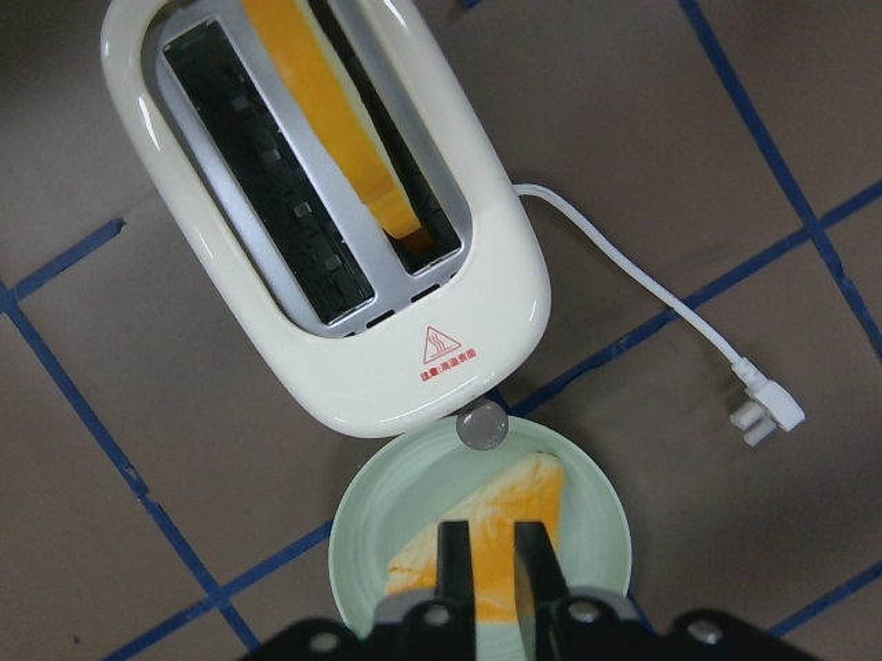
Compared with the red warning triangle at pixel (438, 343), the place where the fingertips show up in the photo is lower.
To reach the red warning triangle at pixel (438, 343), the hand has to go left.
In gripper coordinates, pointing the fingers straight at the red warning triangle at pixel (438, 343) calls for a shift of 0.6 inches to the left and 1.7 inches up.
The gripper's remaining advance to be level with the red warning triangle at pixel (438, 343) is 4.4 inches.
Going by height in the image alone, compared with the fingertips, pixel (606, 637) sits lower.
